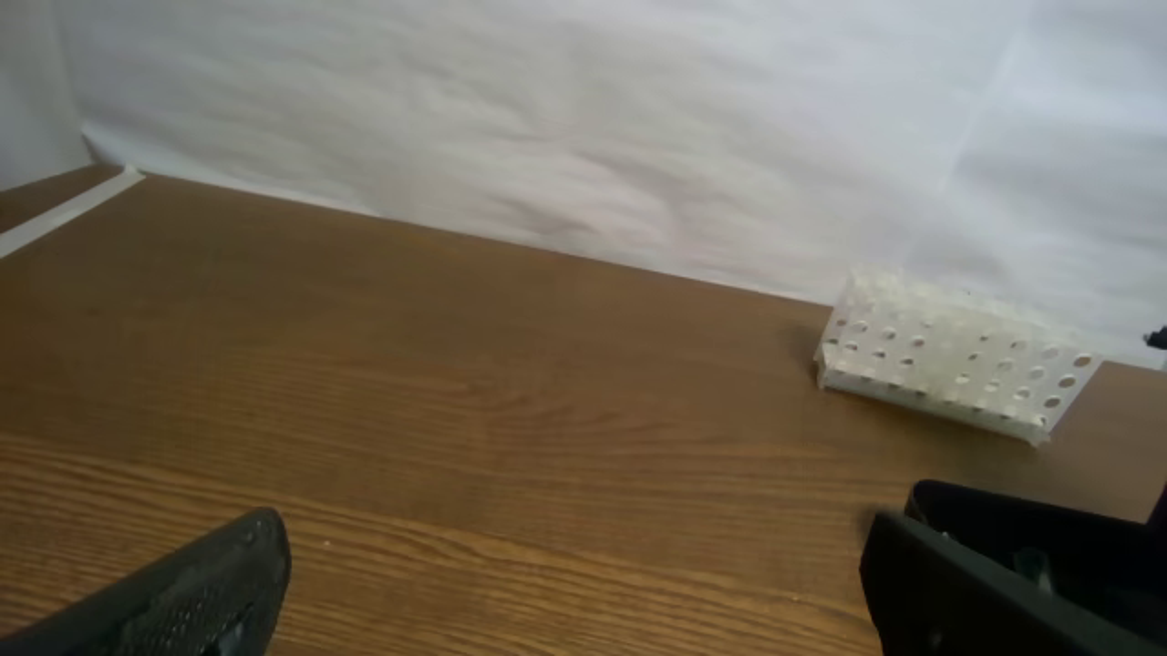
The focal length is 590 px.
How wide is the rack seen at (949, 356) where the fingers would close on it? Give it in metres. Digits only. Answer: 0.098
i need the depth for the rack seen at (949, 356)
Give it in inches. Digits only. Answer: 17.8
